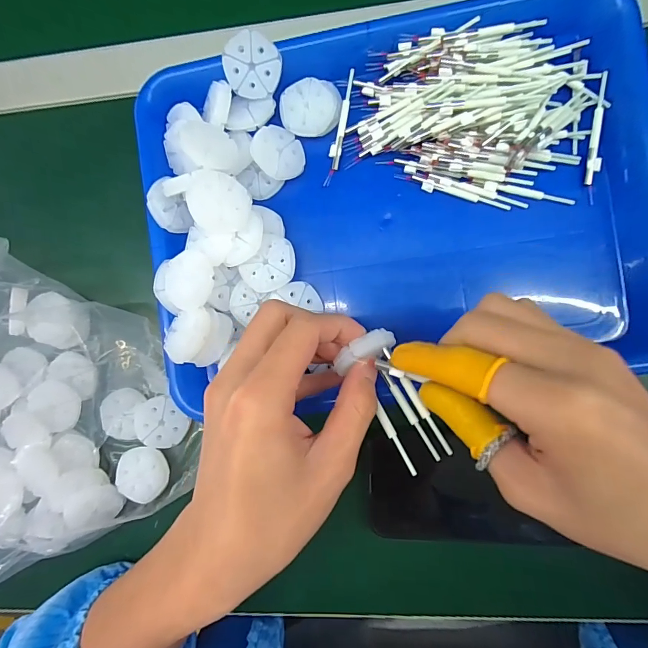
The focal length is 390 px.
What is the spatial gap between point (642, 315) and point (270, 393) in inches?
9.69

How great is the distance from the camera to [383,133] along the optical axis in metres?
0.27

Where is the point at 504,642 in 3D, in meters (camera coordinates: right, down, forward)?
(0.148, 0.261, 0.317)

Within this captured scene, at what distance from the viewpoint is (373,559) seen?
1.166 feet

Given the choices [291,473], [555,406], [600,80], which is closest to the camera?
[555,406]

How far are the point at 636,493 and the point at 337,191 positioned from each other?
0.764ft

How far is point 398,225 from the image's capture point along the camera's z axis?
10.79 inches

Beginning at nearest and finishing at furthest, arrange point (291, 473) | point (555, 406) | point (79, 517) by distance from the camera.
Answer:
point (555, 406), point (291, 473), point (79, 517)

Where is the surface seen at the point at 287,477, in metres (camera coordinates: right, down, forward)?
(-0.017, 0.070, 0.176)

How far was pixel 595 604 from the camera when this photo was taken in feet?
0.99

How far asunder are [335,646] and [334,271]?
13.15 inches

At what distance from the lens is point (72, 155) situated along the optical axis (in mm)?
359

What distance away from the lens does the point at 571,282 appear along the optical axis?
26.4 centimetres

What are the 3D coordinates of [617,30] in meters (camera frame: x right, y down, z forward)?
(0.184, -0.184, 0.242)

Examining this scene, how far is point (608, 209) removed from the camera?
10.22 inches

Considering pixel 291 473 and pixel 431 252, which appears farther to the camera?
pixel 431 252

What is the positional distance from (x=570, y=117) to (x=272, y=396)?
0.26 meters

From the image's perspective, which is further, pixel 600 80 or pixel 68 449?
pixel 68 449

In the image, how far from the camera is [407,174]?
0.890ft

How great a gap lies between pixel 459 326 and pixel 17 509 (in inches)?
13.34

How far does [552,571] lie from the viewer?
1.064 ft

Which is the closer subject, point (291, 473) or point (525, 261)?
point (291, 473)

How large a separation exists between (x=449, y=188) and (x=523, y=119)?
0.06 metres
